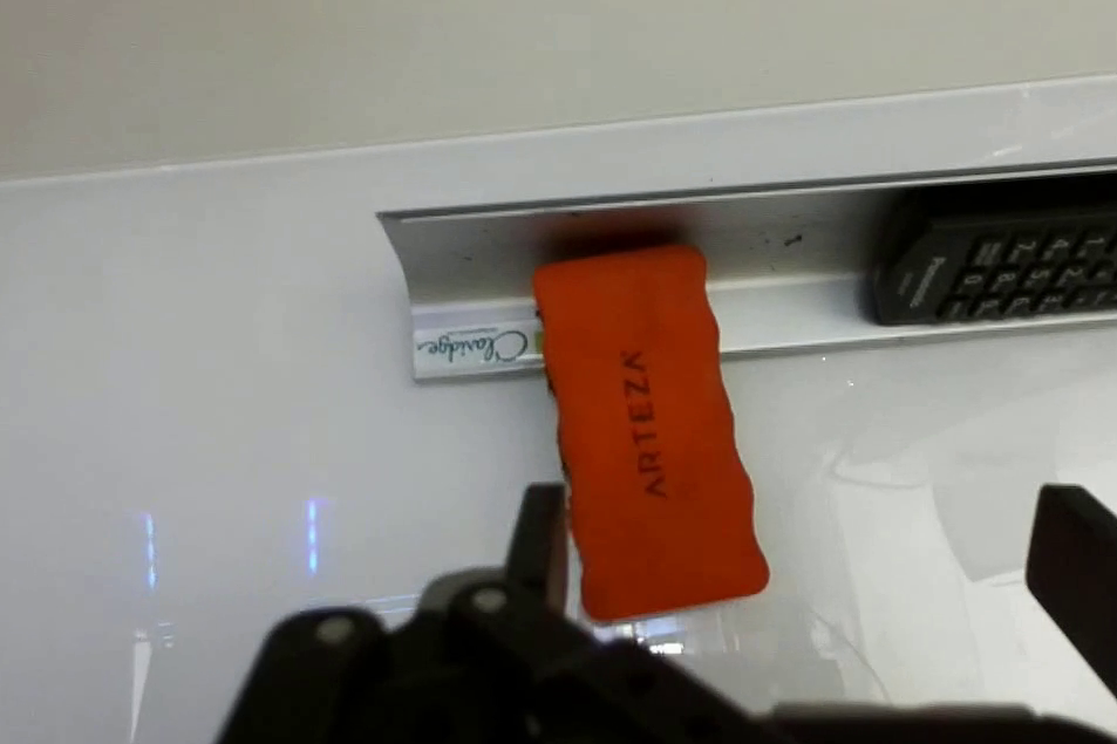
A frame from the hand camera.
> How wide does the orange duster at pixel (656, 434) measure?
roughly 52 mm
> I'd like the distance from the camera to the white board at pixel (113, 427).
roughly 285 mm
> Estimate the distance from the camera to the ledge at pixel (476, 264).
roughly 268 mm
